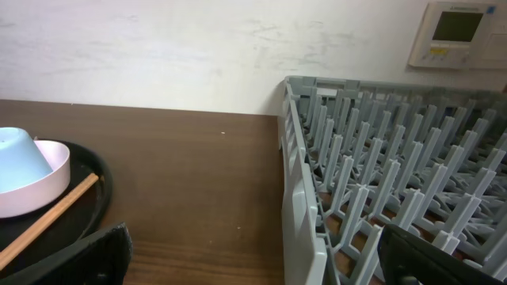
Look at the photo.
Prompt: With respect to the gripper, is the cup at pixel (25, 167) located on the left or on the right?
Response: Left

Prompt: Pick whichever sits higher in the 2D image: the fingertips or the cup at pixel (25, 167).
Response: The cup at pixel (25, 167)

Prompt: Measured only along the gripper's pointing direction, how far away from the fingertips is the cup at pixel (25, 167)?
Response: 18.8 cm

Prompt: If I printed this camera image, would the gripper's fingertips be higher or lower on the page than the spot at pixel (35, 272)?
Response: Higher

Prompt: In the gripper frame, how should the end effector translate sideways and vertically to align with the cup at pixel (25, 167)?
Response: Left 26.9 cm, then down 8.2 cm

